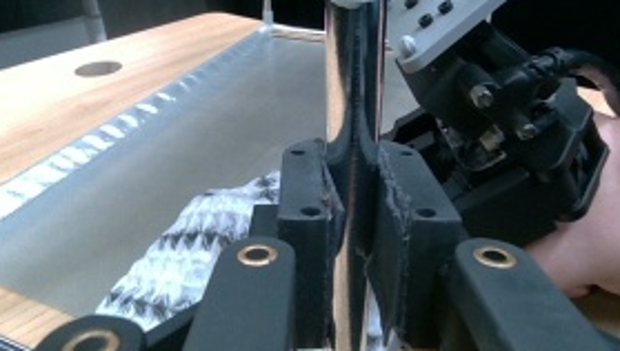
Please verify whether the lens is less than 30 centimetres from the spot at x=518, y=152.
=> yes
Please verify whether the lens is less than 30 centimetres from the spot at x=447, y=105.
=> yes
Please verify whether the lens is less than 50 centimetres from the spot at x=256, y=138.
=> yes
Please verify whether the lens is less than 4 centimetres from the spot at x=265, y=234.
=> no
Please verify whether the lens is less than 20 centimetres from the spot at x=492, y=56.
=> yes
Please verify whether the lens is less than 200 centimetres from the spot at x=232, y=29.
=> yes
